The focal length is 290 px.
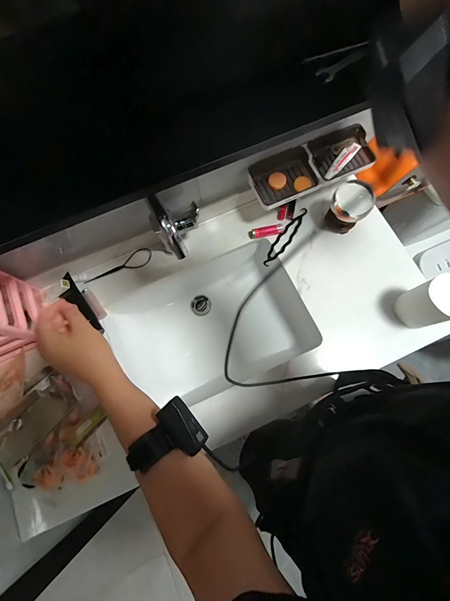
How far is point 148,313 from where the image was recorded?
78.5 centimetres

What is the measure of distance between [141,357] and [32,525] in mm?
391

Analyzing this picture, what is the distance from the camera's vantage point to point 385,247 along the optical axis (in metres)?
0.69

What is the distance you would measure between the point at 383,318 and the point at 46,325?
2.134 feet

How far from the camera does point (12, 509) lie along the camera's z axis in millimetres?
573

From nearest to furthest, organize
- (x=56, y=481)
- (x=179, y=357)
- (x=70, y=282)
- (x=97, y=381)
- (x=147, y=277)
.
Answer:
(x=97, y=381)
(x=56, y=481)
(x=70, y=282)
(x=147, y=277)
(x=179, y=357)

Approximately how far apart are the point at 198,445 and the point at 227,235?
0.49 metres

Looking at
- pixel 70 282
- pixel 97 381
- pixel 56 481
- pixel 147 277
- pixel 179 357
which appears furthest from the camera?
pixel 179 357

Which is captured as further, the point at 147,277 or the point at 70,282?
the point at 147,277

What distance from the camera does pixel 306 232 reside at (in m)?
0.71

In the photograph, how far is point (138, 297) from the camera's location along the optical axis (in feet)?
2.49

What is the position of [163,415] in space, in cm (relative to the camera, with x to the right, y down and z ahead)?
(-7.6, 14.1, 35.6)

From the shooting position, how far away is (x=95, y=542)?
4.250 feet

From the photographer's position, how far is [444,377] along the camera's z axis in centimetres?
136.7

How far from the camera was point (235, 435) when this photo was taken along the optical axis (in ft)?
1.86

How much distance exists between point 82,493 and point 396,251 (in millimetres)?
957

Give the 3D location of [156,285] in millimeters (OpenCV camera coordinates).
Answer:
(-183, -41, 776)

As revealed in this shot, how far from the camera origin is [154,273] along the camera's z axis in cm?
74.4

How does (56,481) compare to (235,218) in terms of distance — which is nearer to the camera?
(56,481)

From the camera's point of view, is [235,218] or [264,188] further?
[235,218]

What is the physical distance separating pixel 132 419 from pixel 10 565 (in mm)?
438

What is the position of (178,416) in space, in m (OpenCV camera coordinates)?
(-0.058, 0.145, 0.360)

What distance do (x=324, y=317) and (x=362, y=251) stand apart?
191 mm
